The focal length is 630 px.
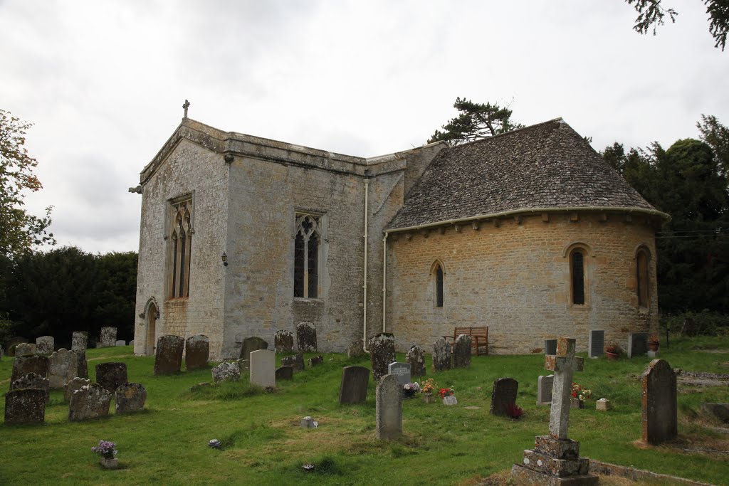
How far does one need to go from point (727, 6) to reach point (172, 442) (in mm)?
11417

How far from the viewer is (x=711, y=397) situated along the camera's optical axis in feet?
40.8

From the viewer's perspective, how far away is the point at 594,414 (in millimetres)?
11750

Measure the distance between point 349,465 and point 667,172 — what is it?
1351 inches

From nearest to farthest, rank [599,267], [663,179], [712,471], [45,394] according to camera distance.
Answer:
[712,471], [45,394], [599,267], [663,179]

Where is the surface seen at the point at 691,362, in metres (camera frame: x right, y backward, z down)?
(8.84, -17.09, 3.23)

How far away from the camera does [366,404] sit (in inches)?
519

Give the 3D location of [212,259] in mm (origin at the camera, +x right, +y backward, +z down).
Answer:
(-5238, -21797, 564)

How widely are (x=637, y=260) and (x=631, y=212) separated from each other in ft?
6.29

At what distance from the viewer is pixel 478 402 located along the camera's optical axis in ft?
42.9

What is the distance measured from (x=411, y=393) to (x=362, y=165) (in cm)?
1293

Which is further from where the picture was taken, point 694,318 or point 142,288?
point 694,318

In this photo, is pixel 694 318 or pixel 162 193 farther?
pixel 694 318

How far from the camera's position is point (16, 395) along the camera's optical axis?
11.4 metres

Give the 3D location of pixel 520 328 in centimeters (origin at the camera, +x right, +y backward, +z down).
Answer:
(511, -2069, 279)

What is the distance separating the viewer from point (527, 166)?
22828 millimetres

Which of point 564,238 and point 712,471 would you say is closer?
point 712,471

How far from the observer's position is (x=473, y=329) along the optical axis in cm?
2162

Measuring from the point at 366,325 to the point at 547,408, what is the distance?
483 inches

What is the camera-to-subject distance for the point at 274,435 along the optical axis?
1075cm

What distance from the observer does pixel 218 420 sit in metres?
12.1

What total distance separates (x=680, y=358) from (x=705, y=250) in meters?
19.4

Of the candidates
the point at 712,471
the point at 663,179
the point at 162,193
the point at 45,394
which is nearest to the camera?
the point at 712,471
